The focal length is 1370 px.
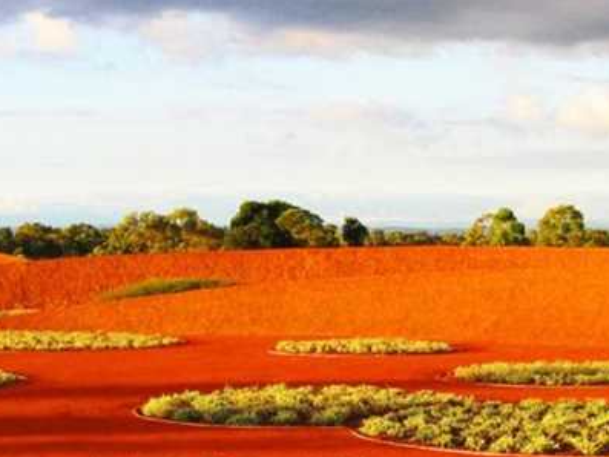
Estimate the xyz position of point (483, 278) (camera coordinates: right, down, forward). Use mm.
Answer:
(4275, 1188, 32429)

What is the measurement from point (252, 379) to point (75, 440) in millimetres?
7008

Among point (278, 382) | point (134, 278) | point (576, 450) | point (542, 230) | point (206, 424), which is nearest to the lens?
point (576, 450)

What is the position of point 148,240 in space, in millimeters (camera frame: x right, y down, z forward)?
(-8452, 632, 74406)

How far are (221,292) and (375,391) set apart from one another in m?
15.1

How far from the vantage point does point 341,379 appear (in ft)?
72.7

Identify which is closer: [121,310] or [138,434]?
[138,434]

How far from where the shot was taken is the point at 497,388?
2081 centimetres

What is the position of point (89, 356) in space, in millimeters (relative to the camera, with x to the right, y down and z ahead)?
(-4176, 2496, 26755)

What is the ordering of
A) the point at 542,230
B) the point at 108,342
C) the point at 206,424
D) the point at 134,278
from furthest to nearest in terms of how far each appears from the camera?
the point at 542,230
the point at 134,278
the point at 108,342
the point at 206,424

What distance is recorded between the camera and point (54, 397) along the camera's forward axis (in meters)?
19.6

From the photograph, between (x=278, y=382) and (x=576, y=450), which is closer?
(x=576, y=450)

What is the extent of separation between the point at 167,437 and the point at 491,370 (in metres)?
8.13

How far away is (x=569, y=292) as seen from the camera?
30.5 meters

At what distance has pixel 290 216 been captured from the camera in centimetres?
6624

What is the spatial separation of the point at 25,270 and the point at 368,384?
2291cm

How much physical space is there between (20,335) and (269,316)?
6.05 metres

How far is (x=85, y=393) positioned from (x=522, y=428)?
24.0 ft

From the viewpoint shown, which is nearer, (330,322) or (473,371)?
(473,371)

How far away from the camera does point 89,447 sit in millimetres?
14819

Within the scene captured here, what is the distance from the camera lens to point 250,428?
53.5ft

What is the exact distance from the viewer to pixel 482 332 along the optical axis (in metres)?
30.6

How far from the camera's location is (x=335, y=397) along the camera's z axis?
18.3 metres
